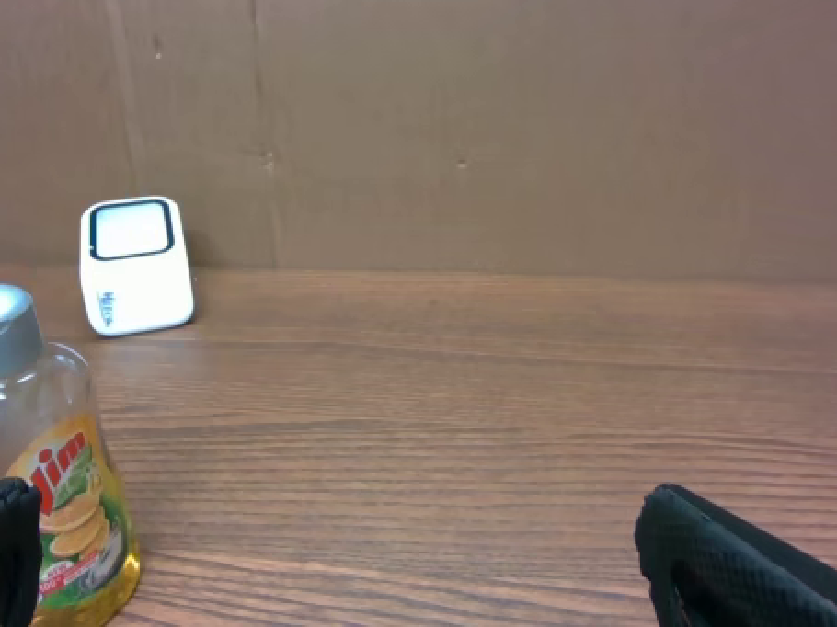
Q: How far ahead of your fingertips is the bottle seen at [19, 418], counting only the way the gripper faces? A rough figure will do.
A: 0.11 metres
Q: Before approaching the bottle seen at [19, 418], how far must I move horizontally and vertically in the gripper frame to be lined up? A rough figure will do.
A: 0.13 metres to the left / 0.07 metres down
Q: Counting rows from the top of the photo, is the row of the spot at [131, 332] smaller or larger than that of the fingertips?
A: smaller
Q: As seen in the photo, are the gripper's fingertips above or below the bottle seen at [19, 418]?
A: below
